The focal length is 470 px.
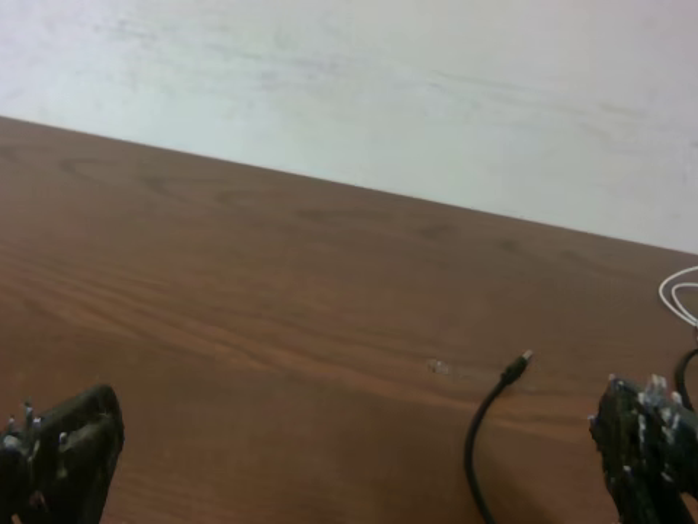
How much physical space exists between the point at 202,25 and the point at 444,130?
0.317 m

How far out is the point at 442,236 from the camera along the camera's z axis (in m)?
0.534

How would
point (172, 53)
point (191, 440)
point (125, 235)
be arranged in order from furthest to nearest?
point (172, 53) > point (125, 235) > point (191, 440)

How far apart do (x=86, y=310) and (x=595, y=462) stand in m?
0.373

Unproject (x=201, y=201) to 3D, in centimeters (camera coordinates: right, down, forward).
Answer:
(-16.6, -6.8, 53.1)

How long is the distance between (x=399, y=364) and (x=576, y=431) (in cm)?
12.8

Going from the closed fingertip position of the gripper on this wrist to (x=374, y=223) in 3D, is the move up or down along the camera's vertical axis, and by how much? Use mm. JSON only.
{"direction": "up", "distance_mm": 78}

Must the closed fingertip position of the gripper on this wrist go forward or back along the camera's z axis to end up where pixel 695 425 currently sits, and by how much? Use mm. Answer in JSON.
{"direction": "back", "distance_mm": 21}

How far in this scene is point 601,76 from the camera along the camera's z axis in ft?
1.675

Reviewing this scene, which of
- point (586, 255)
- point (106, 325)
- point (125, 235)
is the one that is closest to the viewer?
point (106, 325)

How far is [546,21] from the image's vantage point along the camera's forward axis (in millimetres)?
495

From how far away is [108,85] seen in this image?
62.3 cm

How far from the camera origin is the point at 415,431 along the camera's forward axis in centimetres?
30.3

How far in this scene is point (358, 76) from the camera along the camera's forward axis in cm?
55.9

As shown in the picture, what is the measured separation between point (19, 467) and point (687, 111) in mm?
641

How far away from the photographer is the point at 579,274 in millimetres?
502

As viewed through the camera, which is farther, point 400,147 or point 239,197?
point 400,147

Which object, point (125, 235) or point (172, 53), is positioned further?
point (172, 53)

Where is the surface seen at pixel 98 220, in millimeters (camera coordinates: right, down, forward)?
(-250, -41, 469)

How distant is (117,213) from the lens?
485mm

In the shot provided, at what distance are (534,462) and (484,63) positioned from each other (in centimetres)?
42.0

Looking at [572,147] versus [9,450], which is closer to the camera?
[9,450]

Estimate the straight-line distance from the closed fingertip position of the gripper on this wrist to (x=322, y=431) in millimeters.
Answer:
212

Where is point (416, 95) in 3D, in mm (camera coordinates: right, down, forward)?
(80, -197, 557)

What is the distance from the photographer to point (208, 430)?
284 mm

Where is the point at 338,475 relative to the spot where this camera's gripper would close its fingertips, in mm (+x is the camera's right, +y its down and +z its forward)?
(-6, 88, 175)

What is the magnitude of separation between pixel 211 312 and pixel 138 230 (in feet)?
0.493
